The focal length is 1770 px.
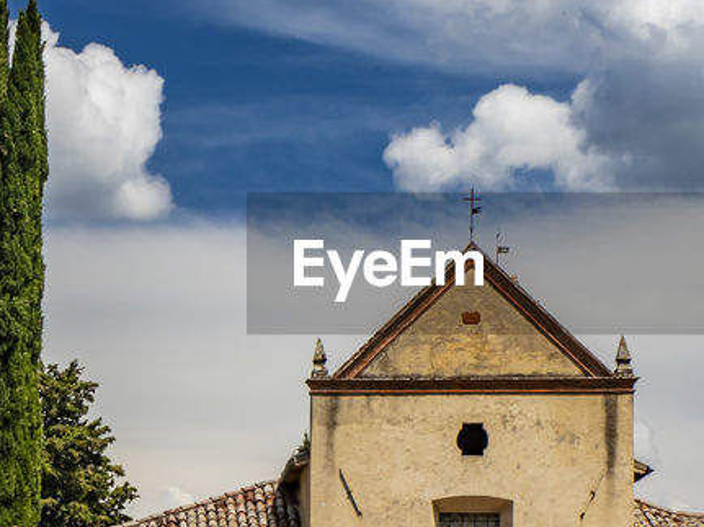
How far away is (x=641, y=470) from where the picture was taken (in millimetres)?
33091

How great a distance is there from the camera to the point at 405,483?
29615mm

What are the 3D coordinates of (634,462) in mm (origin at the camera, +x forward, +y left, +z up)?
(30557, -4917, -3484)

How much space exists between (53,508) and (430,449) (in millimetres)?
15837

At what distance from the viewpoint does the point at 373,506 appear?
29585 mm

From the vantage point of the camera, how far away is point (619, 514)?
1153 inches

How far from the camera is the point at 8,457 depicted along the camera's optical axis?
33079mm

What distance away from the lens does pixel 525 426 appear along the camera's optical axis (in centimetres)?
2966

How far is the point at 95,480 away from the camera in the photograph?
43.4m

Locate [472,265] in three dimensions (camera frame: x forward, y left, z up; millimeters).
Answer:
(30404, -2078, -30)

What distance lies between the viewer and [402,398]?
29.9 metres

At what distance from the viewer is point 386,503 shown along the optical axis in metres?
29.6

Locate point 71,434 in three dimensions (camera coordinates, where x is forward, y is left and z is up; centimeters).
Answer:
(4311, 661, -408)

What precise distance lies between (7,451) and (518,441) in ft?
31.7
